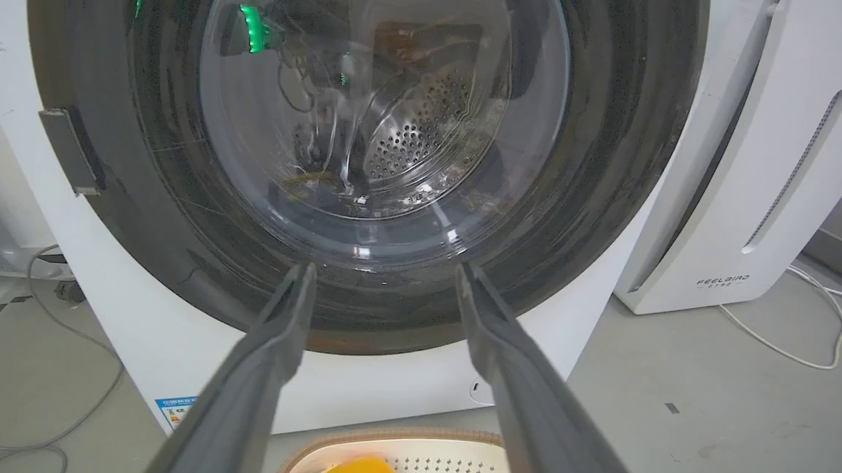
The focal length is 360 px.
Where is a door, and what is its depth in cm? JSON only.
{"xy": [585, 182], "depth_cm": 32.8}
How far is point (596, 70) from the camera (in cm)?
28.9
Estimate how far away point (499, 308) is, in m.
0.077
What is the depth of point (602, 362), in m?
0.689
